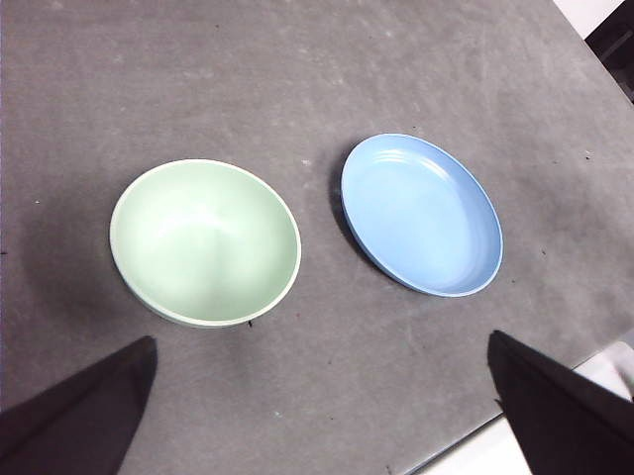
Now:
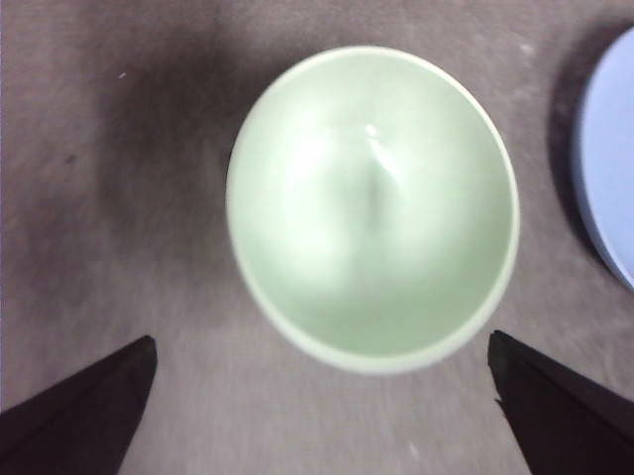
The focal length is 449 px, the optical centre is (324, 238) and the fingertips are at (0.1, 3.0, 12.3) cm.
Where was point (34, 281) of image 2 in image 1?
out of view
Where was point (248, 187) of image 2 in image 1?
[125, 241]
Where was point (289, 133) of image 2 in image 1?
[150, 211]
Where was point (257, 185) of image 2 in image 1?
[132, 243]
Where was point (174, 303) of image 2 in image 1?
[83, 333]
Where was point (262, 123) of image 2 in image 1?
[129, 203]
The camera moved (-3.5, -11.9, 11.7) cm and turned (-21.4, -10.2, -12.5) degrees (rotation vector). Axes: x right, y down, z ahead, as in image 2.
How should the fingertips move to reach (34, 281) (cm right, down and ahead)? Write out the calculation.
Same point in image 1: out of view, so can't triangulate
Depth ≈ 20.4 cm
Right of the camera = (x − centre x) × depth ÷ focal length = (34 − 324) × 20.4 ÷ 449 = -13.2 cm
Down from the camera = (y − centre y) × depth ÷ focal length = (281 − 238) × 20.4 ÷ 449 = 2.0 cm
Offset = (right, down, depth) − fingertips = (-13.2, 2.0, 20.4) − (0.1, 3.0, 12.3) = (-13.3, -1.0, 8.1) cm
If I closed now, would that point be between the fingertips? no
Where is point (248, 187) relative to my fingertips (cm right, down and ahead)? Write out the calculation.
Same point in image 1: (125, 241)
Lens distortion: small
Corrected for the turn = (125, 241) rotated by (21.4, 10.2, 12.5) degrees = (225, 35)
Disparity in y = 35 − 187 = -152 px
Pixels from centre = 35 − 238 = -203 px
Depth = (focal length × move down − pixels from centre × move ahead) ÷ disparity = (449 × (-11.9) − (-203) × 11.7) ÷ (-152) = (-5343.1 − (-2375.1)) ÷ (-152) = -2968 ÷ (-152) = 19.5 cm
Right of the camera = (x − centre x) × depth ÷ focal length = (248 − 324) × 19.5 ÷ 449 = -3.3 cm
Down from the camera = (y − centre y) × depth ÷ focal length = (187 − 238) × 19.5 ÷ 449 = -2.2 cm
Offset = (right, down, depth) − fingertips = (-3.3, -2.2, 19.5) − (0.1, 3.0, 12.3) = (-3.4, -5.2, 7.2) cm
If I closed now, would that point be between the fingertips? no
